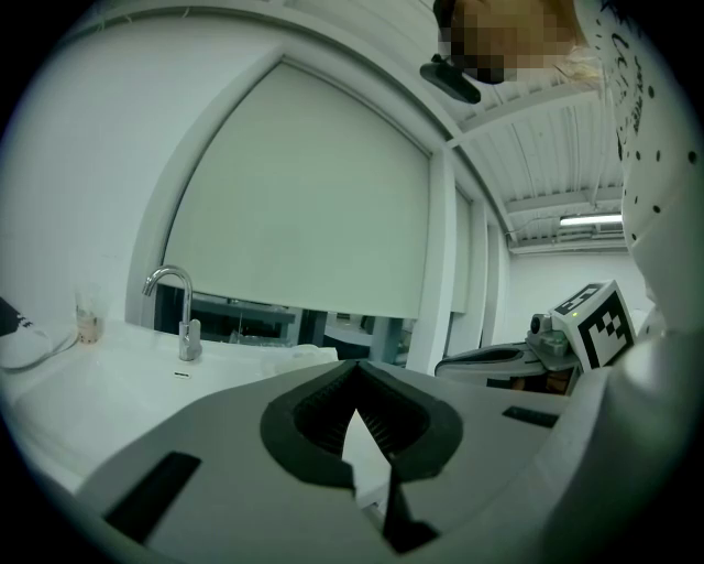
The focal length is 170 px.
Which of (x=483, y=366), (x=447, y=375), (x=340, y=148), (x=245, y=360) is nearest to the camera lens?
(x=483, y=366)

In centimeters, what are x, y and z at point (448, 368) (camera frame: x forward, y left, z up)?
(14.2, -9.5, -8.8)

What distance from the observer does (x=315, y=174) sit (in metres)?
0.77

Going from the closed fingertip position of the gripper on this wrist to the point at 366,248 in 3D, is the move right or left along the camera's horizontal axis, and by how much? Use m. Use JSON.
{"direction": "right", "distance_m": 0.072}

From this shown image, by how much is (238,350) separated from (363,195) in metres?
0.99

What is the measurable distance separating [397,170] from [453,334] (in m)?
1.93

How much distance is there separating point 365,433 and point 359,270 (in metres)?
0.76

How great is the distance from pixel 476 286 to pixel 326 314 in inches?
72.89

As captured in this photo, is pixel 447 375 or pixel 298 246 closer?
pixel 447 375

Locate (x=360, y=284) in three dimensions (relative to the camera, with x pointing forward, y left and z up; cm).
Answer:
(93.9, -4.0, -2.1)

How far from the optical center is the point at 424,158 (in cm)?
130.5

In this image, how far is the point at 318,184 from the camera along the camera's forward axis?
30.67 inches

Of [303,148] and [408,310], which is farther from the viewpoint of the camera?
[408,310]

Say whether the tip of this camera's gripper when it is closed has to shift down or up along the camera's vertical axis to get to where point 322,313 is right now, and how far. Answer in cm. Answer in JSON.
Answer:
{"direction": "down", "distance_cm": 11.8}

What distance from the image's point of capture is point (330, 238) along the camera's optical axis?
0.83 meters

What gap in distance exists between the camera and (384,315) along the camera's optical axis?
3.439 ft

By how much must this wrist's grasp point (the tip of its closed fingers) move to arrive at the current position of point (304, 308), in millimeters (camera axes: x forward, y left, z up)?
(662, 243, -81)

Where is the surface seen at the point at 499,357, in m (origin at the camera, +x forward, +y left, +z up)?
(0.119, -0.139, -0.073)

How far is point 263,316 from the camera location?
45.41 inches

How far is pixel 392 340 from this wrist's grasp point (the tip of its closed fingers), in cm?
152.0

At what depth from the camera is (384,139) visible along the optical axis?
1.03 metres

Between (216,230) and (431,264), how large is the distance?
53.49 inches

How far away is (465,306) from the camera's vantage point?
177.3 cm

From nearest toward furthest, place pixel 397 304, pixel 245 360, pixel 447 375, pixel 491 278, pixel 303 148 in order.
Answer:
pixel 447 375
pixel 245 360
pixel 303 148
pixel 397 304
pixel 491 278

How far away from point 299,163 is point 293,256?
0.48 meters

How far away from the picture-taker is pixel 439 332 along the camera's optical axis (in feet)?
3.71

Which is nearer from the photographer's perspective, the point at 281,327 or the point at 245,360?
the point at 245,360
